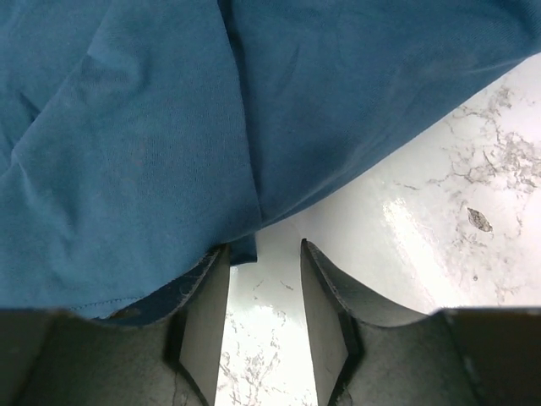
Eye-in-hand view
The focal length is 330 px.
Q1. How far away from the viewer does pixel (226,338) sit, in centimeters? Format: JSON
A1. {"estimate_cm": 16.4}

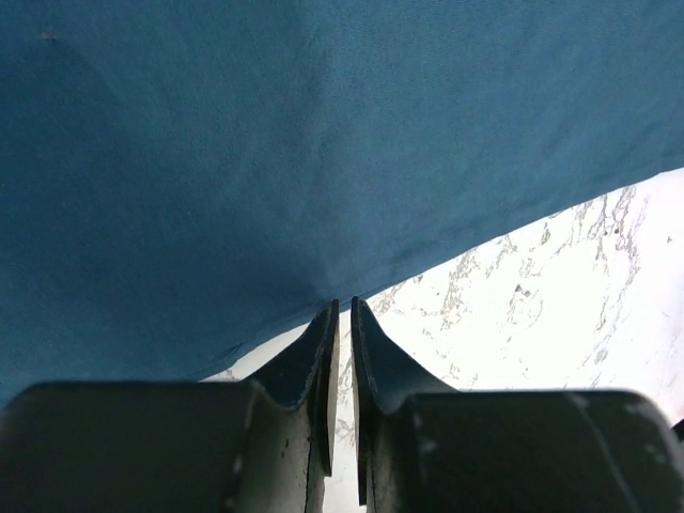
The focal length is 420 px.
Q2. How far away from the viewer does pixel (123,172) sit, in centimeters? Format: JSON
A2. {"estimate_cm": 11.6}

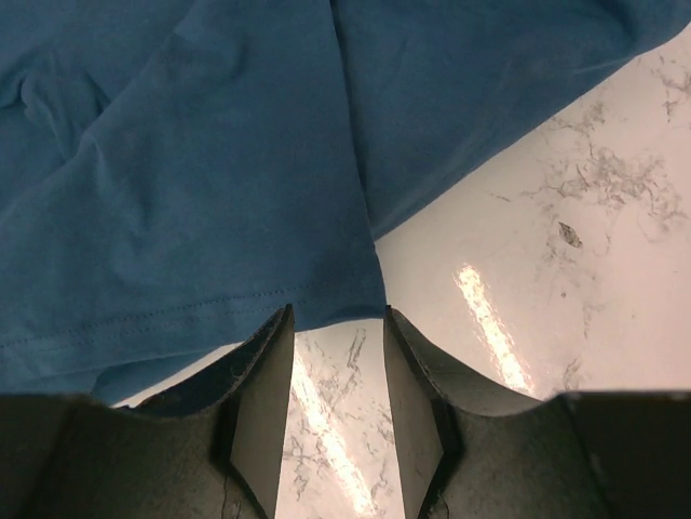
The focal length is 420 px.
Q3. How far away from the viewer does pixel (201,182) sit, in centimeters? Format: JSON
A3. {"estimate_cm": 16.3}

